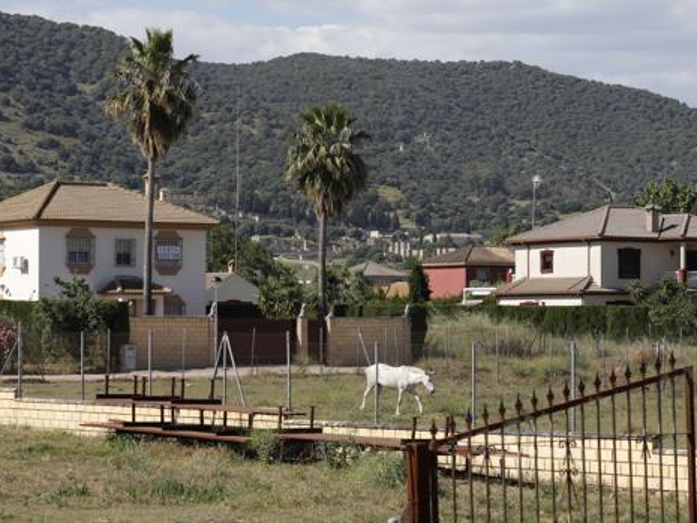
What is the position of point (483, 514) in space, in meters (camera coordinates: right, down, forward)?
(1.63, 3.05, 20.24)

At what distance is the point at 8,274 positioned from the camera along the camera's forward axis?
68.0 meters

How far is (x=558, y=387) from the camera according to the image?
43.9 m

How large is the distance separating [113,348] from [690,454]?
41229 mm

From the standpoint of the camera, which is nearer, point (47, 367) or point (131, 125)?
point (47, 367)

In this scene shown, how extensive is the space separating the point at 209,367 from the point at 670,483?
35520 mm

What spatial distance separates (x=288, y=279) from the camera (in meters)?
73.2

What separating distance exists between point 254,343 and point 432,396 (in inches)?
556

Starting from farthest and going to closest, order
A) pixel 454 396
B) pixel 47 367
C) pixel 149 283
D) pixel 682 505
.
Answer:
pixel 149 283 → pixel 47 367 → pixel 454 396 → pixel 682 505

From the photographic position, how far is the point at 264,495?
21.8 metres

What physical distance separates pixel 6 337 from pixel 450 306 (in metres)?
27.2

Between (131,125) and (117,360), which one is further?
(131,125)

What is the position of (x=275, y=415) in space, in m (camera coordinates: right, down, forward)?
(-1.24, 2.61, 28.46)

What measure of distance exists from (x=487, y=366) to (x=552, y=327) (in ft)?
55.0

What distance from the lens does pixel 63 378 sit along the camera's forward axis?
48.3m

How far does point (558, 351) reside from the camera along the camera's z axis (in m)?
53.7

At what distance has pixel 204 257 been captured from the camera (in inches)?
2806

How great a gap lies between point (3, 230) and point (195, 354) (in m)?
14.3

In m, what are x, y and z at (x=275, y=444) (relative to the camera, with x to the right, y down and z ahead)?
(-1.14, 2.84, 26.10)

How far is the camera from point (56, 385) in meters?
44.7

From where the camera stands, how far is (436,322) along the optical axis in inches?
2651

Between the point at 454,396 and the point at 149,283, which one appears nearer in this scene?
the point at 454,396

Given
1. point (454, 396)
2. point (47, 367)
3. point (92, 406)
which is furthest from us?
point (47, 367)
